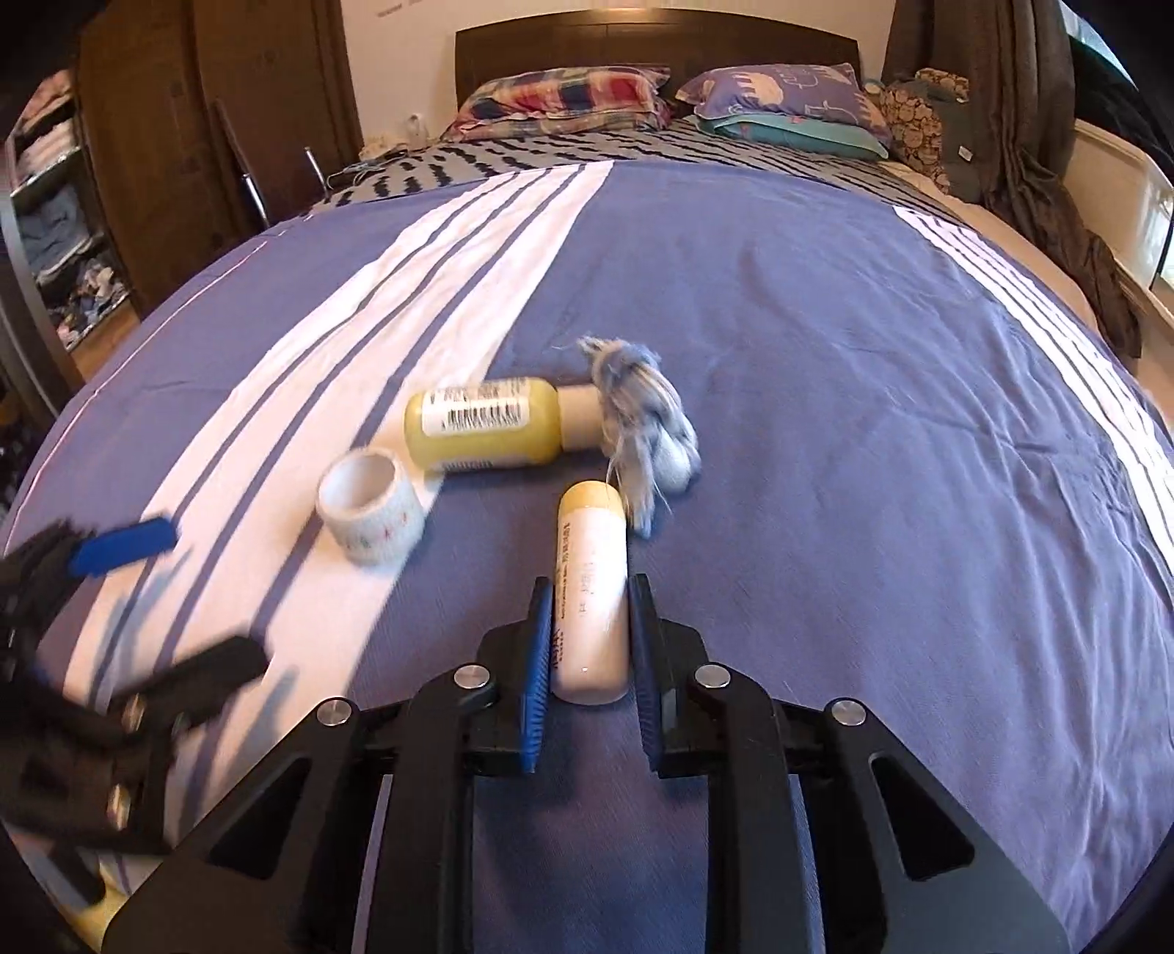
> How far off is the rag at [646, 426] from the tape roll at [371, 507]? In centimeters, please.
About 8.6cm, straight-line.
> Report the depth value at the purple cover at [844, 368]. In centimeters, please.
Looks like 19.3cm.
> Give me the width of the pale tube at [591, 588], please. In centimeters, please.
I'd put it at 1.9cm.
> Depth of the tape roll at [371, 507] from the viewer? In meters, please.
Its depth is about 0.123m.
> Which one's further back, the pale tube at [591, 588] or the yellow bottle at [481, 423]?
The yellow bottle is farther.
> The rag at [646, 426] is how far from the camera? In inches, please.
About 5.3in.
